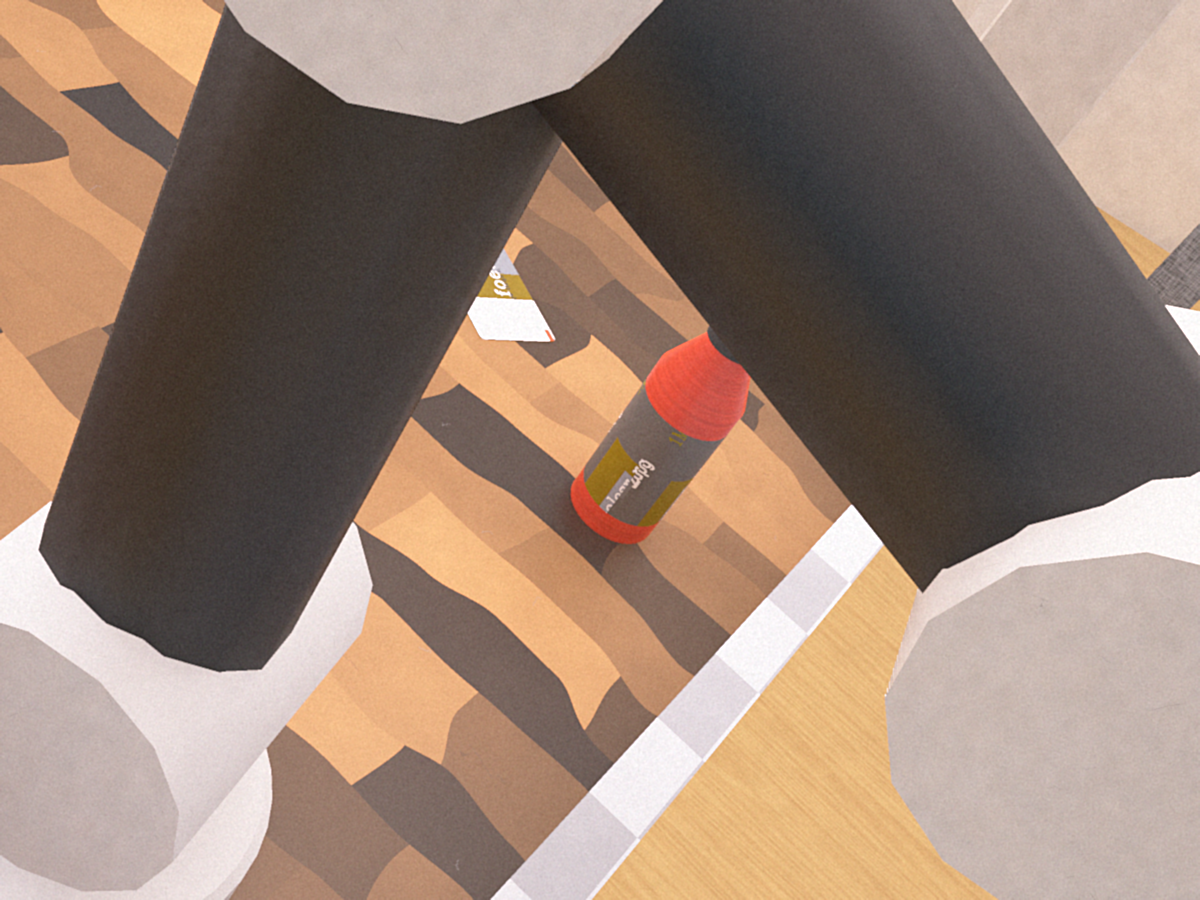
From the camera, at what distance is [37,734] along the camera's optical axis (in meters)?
0.400

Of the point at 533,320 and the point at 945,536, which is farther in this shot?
the point at 533,320

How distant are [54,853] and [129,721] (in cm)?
7.6

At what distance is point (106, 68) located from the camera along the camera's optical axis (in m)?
0.831

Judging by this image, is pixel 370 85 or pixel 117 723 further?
pixel 117 723

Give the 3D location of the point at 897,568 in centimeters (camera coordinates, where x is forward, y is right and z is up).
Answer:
(232.2, 48.3, -19.2)

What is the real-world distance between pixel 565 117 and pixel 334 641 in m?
0.242

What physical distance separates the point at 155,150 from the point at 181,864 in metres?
0.453

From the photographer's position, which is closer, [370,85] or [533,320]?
[370,85]

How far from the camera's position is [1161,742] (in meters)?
0.282

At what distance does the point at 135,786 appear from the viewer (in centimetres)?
39.6

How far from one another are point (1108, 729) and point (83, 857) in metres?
0.296

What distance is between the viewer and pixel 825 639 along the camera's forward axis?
83.09 inches

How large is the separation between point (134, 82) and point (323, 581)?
49.3 cm

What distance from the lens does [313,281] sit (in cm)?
31.3

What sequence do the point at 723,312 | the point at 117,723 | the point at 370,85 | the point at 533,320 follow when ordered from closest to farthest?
the point at 370,85 < the point at 723,312 < the point at 117,723 < the point at 533,320

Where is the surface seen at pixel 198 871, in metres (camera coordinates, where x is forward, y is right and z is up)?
(0.489, -0.137, -0.144)

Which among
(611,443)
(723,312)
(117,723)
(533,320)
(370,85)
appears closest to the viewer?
(370,85)

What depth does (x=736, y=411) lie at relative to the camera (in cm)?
71.3

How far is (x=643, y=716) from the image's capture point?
687 mm

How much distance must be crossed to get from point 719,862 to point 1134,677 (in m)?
1.519

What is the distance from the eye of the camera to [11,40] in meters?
0.807

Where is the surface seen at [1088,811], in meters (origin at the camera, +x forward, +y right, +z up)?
(0.296, 0.101, -0.075)
